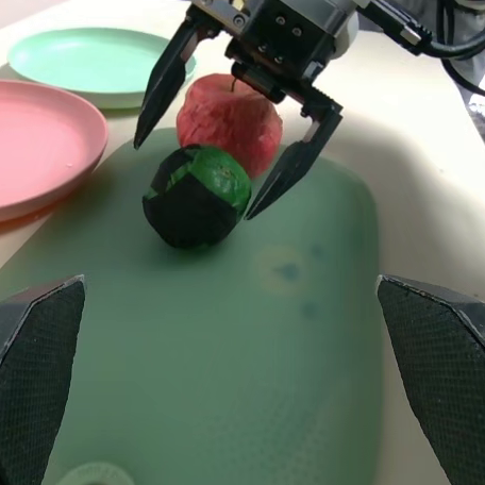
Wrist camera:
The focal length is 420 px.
If you kept only the pixel columns with index above width / 2, would the light green plate at 104,65 still be visible?
Answer:
No
Which side of the image centre is crowded by the light green plate at 104,65, right or left?
Answer:
Left
